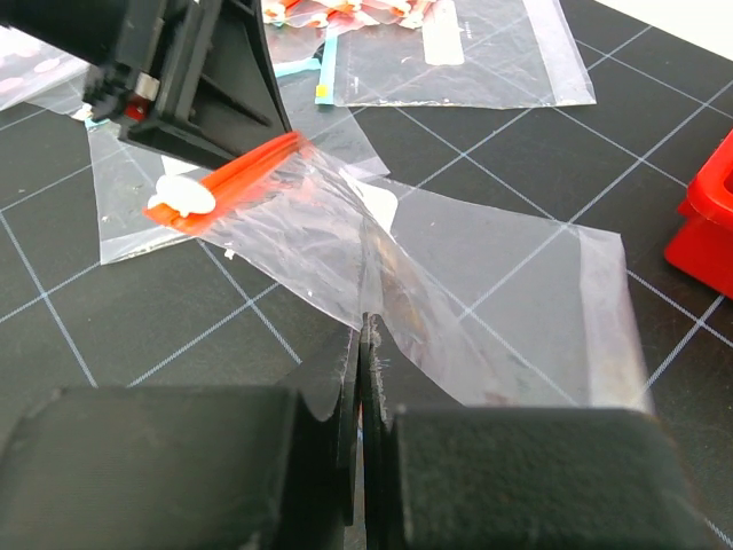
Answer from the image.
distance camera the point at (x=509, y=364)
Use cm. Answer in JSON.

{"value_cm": 28.3}

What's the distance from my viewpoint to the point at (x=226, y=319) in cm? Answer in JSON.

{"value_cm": 30.4}

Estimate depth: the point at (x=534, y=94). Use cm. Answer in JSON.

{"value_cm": 42.0}

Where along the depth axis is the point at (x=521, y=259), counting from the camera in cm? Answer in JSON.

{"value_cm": 32.5}

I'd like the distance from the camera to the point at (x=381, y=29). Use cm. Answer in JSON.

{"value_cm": 48.1}

